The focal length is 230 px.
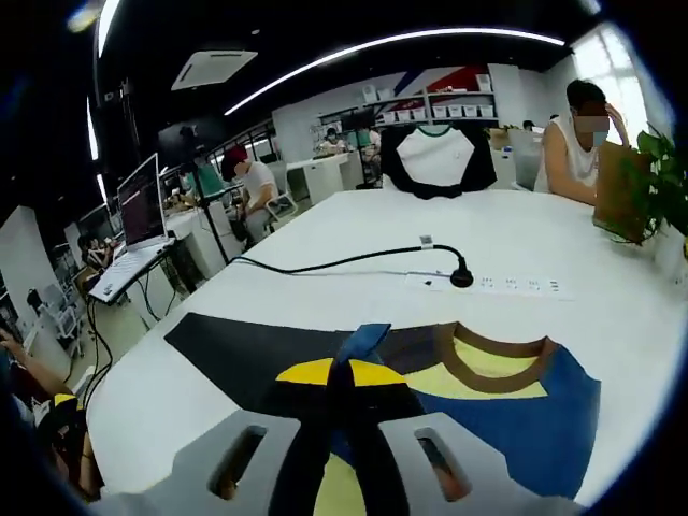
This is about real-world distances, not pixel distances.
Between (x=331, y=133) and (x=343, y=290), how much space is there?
439.7 cm

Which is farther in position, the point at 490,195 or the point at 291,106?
the point at 291,106

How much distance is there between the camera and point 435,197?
688mm

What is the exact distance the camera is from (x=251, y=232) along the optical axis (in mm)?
2030

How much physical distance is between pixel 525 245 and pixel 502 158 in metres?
2.245

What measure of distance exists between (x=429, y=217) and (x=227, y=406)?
57.5cm

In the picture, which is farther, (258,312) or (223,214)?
(223,214)

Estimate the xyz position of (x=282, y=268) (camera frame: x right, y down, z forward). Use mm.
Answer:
(-126, 23, 471)

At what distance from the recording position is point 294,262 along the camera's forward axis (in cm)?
48.2

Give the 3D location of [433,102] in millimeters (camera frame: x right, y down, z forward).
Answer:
(1870, -3138, 3546)

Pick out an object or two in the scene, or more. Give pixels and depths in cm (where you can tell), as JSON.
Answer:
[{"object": "garment", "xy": [505, 409], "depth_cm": 13.0}, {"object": "black cable", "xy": [344, 260]}, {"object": "dark template", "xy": [231, 349], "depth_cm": 28.1}]

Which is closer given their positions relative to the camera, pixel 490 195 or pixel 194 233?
pixel 490 195

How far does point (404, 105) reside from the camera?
12.863ft

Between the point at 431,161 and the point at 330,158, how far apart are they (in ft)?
9.194

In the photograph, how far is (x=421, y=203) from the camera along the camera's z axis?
653 millimetres

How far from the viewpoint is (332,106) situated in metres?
4.705

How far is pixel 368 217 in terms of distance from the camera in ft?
2.077

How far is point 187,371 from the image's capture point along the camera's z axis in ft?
0.819
